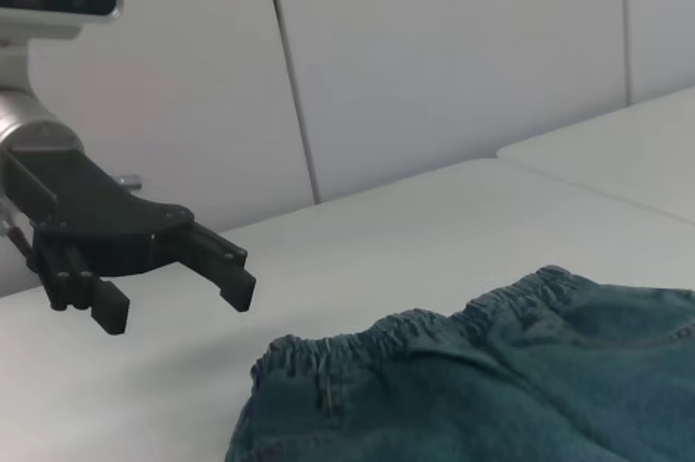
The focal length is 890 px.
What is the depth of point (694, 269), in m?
0.626
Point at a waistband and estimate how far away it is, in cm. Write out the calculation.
Position in the image: (552, 287)
Endpoints: (252, 374), (593, 283)
Span in pixels = √((593 - 252)² + (374 - 283)²) = 353 px
Physical span ≈ 23.8 cm
Depth = focal length × physical span / span in pixels = 890 × 23.8 / 353 = 60.0 cm
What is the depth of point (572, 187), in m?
0.825
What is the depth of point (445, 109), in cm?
93.5
